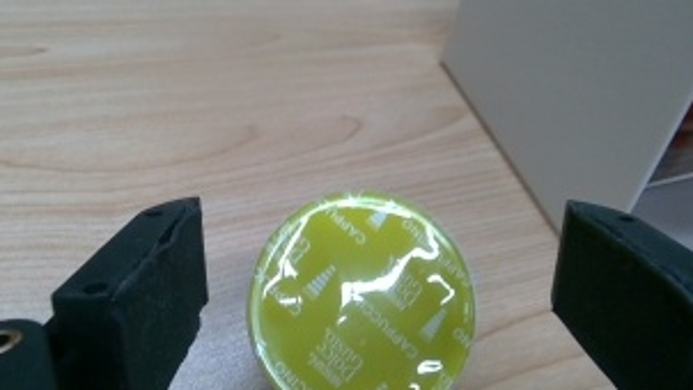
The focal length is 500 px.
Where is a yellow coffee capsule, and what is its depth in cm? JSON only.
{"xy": [361, 306], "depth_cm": 10.5}
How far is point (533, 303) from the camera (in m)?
0.159
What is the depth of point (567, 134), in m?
0.169
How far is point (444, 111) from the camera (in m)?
0.215
